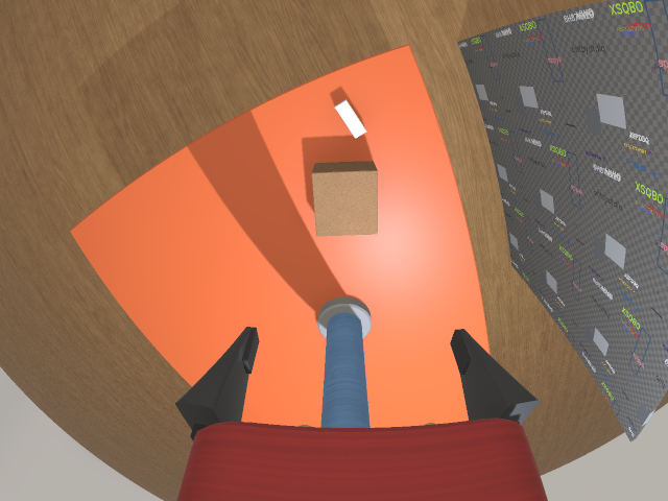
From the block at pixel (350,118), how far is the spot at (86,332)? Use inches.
Estimated: 86.6 inches.
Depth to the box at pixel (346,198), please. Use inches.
The depth is 14.9 inches.
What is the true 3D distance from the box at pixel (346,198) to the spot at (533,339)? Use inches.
About 68.3 inches.
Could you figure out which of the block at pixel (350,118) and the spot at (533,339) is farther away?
The spot at (533,339) is the more distant one.
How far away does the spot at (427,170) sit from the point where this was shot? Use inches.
It's roughly 16.3 inches from the lens.
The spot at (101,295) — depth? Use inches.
Its depth is about 57.8 inches.
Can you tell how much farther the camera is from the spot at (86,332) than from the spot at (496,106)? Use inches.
Around 29.6 inches, I think.
